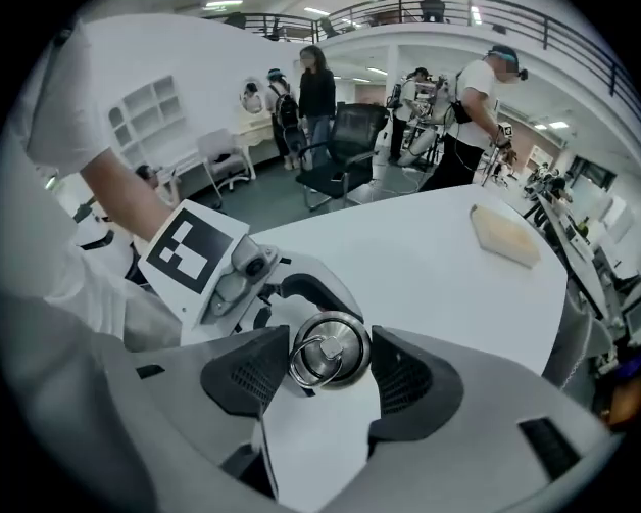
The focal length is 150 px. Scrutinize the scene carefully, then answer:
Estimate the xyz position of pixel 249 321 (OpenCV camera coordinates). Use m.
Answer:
(-0.064, 0.059, 0.128)

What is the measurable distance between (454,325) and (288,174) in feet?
8.184

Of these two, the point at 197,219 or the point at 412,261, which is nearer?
the point at 197,219

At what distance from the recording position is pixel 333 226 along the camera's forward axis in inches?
14.15

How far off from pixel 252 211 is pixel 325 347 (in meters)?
1.856

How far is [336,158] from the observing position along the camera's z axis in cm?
121.1

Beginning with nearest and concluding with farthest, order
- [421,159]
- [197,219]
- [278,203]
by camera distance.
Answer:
[197,219]
[278,203]
[421,159]

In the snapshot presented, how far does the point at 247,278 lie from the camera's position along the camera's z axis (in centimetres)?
12.5

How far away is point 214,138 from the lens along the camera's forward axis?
5.502 feet

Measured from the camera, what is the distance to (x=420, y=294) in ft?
0.784

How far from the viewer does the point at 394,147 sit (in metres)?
2.329

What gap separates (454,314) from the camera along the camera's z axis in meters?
0.208

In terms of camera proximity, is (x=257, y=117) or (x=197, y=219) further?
(x=257, y=117)

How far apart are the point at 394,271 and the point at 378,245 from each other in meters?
0.067

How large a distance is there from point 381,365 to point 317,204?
1.606 metres

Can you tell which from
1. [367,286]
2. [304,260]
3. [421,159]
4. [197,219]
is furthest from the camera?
[421,159]

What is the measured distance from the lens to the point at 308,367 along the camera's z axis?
9.7 centimetres

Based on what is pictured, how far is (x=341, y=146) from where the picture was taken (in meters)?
1.119

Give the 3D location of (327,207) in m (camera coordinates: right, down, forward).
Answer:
(0.068, -0.508, 1.572)

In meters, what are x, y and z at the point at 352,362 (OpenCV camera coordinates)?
(0.021, 0.070, 0.089)

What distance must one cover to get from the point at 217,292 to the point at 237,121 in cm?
292.7

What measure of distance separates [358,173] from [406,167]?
1.882m

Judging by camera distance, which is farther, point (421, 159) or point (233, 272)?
point (421, 159)
